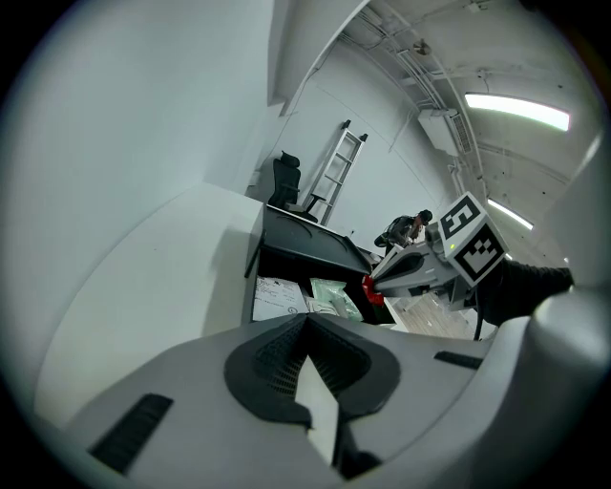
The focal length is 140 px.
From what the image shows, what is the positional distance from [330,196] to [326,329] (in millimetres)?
2477

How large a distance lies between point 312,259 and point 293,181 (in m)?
1.975

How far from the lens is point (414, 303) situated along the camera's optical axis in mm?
2014

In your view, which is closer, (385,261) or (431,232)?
(431,232)

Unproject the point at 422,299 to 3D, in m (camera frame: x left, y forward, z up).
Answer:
(-2.795, 2.782, -1.355)

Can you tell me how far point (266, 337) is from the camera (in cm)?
7.0

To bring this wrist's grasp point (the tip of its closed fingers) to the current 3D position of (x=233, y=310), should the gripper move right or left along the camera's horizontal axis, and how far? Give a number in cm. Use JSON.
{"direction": "left", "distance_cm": 10.3}

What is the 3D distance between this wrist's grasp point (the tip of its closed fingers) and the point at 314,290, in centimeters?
13.9

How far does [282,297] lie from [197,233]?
201mm

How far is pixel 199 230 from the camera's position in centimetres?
24.3

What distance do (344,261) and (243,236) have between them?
0.726 ft

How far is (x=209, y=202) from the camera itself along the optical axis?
34.1 centimetres

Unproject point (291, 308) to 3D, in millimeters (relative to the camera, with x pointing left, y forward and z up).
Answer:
(20, 188, -89)

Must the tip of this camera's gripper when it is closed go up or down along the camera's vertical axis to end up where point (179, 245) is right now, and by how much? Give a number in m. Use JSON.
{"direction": "up", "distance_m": 0.049}

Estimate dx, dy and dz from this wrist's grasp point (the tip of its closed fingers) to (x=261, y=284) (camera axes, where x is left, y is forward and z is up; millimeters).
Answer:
(69, 77, -2)

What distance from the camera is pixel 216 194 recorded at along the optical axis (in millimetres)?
402

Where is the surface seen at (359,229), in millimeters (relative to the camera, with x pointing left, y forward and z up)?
(-1122, 2925, 287)

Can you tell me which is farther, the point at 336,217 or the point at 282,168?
the point at 336,217

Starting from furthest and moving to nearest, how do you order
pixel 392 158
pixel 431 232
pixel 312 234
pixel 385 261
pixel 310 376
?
1. pixel 392 158
2. pixel 385 261
3. pixel 312 234
4. pixel 431 232
5. pixel 310 376

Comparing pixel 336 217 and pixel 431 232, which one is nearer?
pixel 431 232

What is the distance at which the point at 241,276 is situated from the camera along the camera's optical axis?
0.217 metres

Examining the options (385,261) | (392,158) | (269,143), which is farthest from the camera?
(392,158)

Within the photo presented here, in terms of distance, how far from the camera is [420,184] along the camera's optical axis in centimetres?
265.8

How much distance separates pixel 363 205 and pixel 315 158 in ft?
4.222

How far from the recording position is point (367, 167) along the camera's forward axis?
2.231 meters

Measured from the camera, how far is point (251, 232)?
0.308 m

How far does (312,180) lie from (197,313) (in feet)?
7.597
